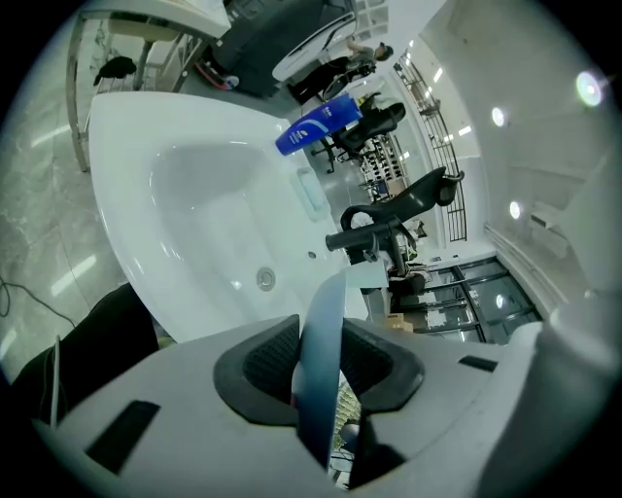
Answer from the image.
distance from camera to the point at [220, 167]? 0.212 m
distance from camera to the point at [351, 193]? 2.569 m
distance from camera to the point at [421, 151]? 3.410 m
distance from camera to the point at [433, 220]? 4.224 m
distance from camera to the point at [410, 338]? 0.066 m
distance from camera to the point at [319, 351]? 0.093 m
